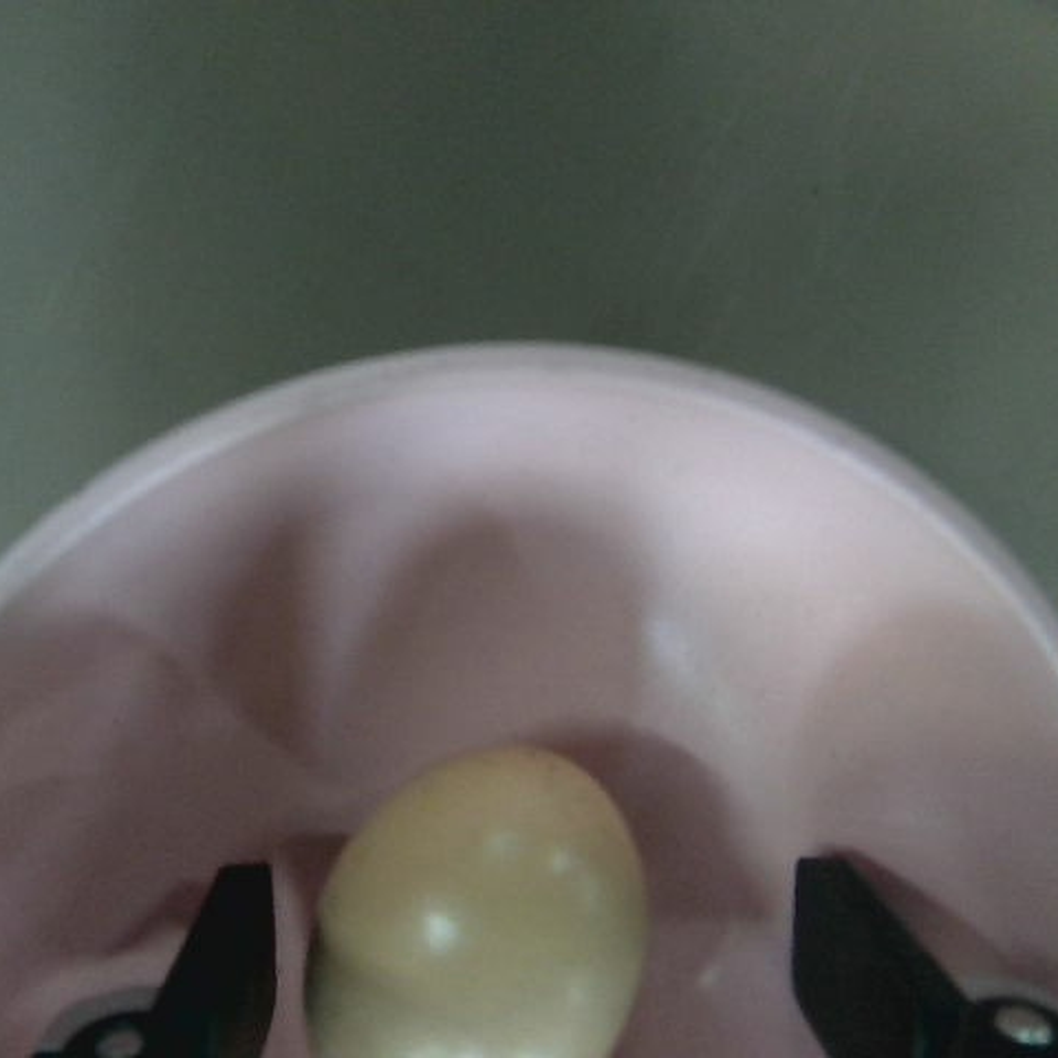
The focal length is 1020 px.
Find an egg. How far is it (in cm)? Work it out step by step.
Location: (483, 909)
Opposite edges: (320, 902), (644, 902)
Apparent size = 644 - 320 = 324 px
True size ~ 4.0 cm
Distance from the camera = focal length * true size / apparent size = 1020 * 4.0 / 324 = 12.6 cm
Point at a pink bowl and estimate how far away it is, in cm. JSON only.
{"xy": [635, 563], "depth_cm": 13.6}
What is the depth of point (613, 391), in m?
0.099
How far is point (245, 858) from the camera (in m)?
0.144
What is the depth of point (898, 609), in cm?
11.6
